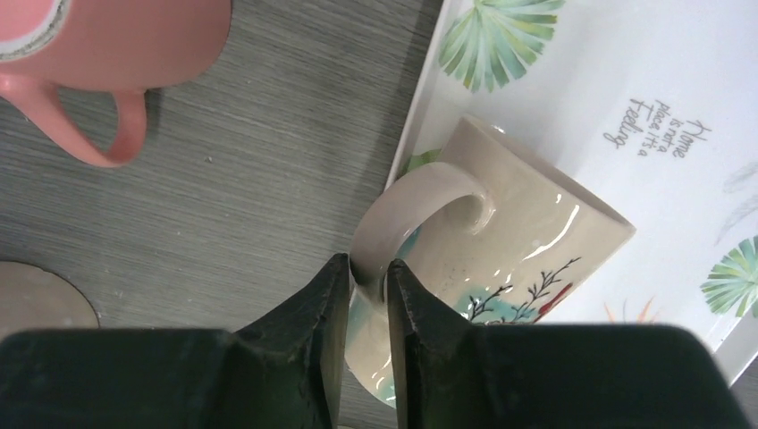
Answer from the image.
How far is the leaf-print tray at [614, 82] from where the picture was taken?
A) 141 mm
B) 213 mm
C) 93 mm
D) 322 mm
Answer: B) 213 mm
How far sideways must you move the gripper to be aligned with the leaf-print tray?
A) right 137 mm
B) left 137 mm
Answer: A) right 137 mm
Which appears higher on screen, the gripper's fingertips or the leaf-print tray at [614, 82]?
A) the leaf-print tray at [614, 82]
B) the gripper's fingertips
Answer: A) the leaf-print tray at [614, 82]
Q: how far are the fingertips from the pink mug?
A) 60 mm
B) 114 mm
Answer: B) 114 mm
